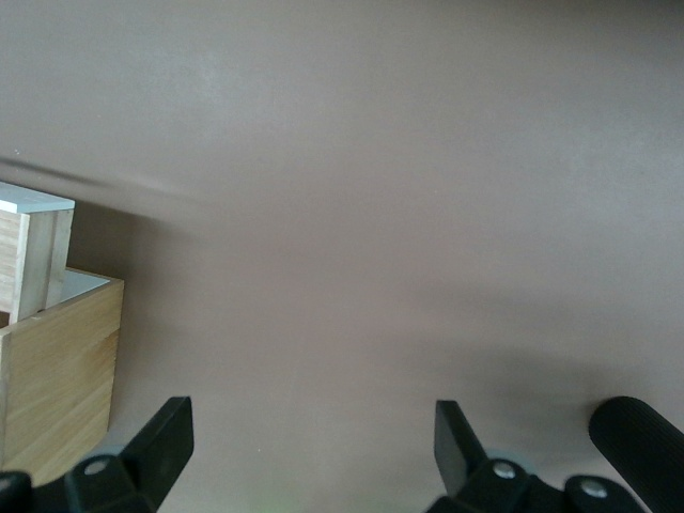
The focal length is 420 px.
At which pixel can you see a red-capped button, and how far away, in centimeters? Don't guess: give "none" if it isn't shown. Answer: none
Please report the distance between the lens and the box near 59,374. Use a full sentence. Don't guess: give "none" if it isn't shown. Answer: Measured from the camera, the box near 59,374 is 48.9 centimeters away.
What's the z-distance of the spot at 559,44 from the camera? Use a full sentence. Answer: Looking through the camera, the spot at 559,44 is about 50.3 centimeters away.
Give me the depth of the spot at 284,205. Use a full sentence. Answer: The spot at 284,205 lies at roughly 55.7 centimeters from the camera.
